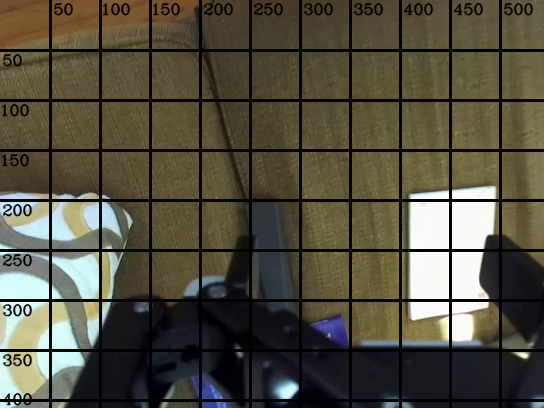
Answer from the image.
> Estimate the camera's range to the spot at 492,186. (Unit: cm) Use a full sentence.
The photo places the spot at 492,186 at a depth of 55 centimeters.
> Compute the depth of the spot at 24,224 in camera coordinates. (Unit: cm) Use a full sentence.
The estimated depth of the spot at 24,224 from the camera is 43 centimeters.
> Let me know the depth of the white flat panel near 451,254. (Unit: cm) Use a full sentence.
The estimated depth of the white flat panel near 451,254 from the camera is 56 centimeters.
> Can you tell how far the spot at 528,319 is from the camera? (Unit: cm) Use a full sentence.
The spot at 528,319 lies at roughly 13 centimeters from the camera.
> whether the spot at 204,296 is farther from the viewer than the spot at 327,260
No
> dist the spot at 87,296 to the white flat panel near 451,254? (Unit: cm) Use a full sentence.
A straight line from the spot at 87,296 to the white flat panel near 451,254 would be 45 centimeters long.
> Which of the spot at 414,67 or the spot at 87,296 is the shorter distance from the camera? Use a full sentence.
For the spot at 414,67 versus the spot at 87,296, closer to the camera is the spot at 87,296.
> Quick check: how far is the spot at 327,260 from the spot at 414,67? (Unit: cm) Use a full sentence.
The spot at 327,260 and the spot at 414,67 sit about 27 centimeters from each other.
